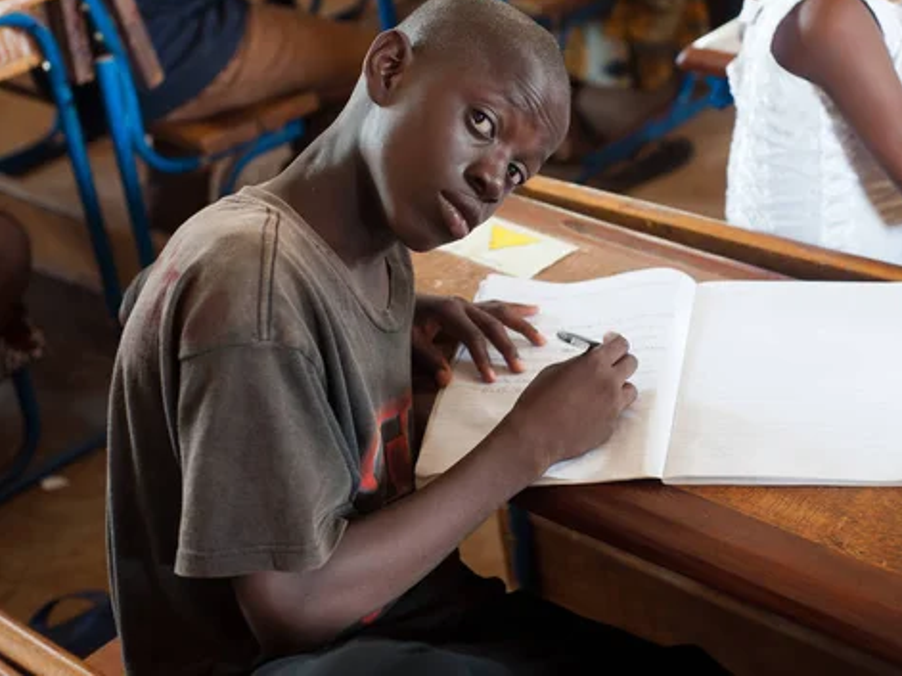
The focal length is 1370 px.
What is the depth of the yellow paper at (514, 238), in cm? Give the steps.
Edge pixels: (488, 245), (539, 238)
Actual size ≈ 6.0 cm
Size in the image = sqrt((539 - 488)^2 + (245 - 238)^2) = 51 px
Depth = focal length * actual size / size in the image = 1370 * 6.0 / 51 = 161.2 cm
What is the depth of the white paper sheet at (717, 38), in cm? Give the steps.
Edge pixels: (691, 44), (740, 44)
Actual size ≈ 7.6 cm
Size in the image = 740 - 691 = 49 px
Depth = focal length * actual size / size in the image = 1370 * 7.6 / 49 = 212.5 cm
